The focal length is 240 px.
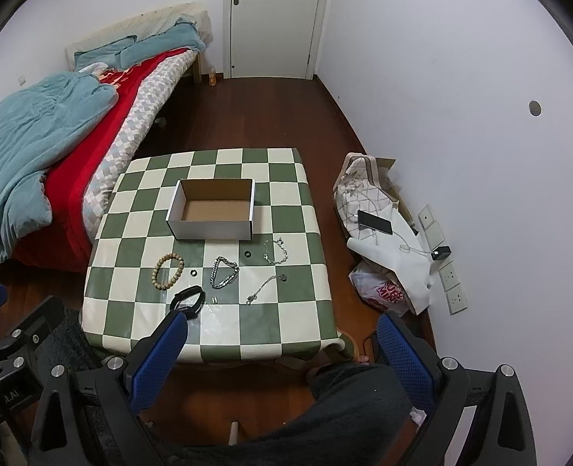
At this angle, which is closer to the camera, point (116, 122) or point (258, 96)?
point (116, 122)

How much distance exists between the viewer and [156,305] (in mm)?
413

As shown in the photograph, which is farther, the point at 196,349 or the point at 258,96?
the point at 258,96

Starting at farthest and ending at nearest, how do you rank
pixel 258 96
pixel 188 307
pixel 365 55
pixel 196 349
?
pixel 258 96 → pixel 365 55 → pixel 188 307 → pixel 196 349

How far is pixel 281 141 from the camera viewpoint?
1458 millimetres

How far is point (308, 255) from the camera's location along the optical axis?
0.515 m

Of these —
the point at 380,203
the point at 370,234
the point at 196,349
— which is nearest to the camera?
the point at 196,349

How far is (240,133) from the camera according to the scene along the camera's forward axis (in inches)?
57.90

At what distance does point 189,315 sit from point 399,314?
0.821 m

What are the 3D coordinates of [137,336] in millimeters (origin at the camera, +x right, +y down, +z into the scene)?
(-298, 203, 369)

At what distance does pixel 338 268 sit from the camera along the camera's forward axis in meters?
1.007

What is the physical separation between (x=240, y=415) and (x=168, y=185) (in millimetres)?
790

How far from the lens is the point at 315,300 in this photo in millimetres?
461

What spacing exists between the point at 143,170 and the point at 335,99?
1.691 m

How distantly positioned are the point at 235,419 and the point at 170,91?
1.609 metres

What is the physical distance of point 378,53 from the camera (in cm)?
98.2

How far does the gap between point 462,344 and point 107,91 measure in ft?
5.975

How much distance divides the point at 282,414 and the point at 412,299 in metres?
0.616

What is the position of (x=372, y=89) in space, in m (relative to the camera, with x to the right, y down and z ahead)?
(0.514, -0.862, 1.155)

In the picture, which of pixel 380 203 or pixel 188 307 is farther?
pixel 380 203

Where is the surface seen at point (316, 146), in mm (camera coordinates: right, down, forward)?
(195, -569, 1471)

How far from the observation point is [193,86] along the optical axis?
6.314 ft

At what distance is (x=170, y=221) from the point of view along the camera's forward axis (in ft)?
1.468
